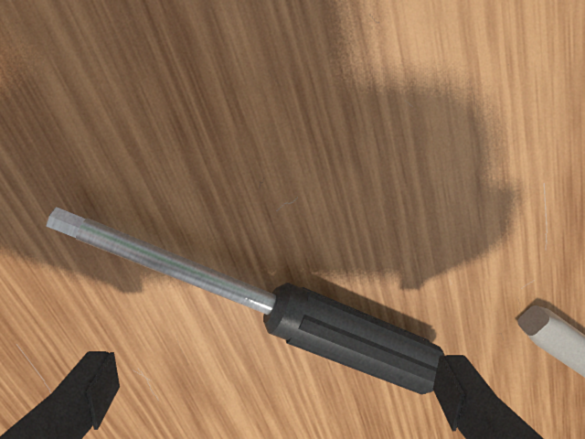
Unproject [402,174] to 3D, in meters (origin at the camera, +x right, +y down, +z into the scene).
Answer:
(0.040, -0.016, 0.142)

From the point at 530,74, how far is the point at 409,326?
0.106m

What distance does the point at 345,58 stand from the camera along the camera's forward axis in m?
0.126

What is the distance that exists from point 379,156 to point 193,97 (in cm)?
6.7

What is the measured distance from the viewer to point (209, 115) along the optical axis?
0.130 meters

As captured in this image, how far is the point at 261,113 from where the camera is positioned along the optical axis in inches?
5.16

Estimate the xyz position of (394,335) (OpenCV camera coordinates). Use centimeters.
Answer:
(3.9, 4.5, 15.2)

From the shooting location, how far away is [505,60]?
12.9 centimetres

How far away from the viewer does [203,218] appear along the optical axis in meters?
0.144

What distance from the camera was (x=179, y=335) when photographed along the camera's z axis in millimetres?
164

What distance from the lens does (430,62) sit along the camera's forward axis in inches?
5.04

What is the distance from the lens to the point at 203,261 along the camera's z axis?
15.1 centimetres

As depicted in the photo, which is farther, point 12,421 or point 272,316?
point 12,421

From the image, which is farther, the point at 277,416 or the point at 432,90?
the point at 277,416

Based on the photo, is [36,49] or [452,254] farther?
[452,254]

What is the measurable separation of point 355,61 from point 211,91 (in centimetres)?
4.7

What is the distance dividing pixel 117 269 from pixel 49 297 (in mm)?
30
